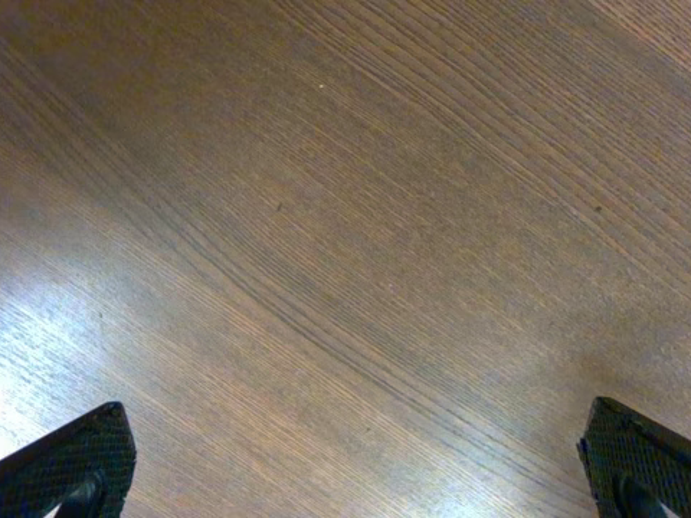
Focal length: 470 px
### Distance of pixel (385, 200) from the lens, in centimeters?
29.7 cm.

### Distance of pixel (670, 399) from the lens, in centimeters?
29.2 cm.

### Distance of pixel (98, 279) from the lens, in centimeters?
33.2 cm.

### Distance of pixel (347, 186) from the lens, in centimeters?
29.9 cm.

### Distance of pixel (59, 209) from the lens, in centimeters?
32.7 cm.

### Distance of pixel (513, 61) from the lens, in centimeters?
27.5 cm.

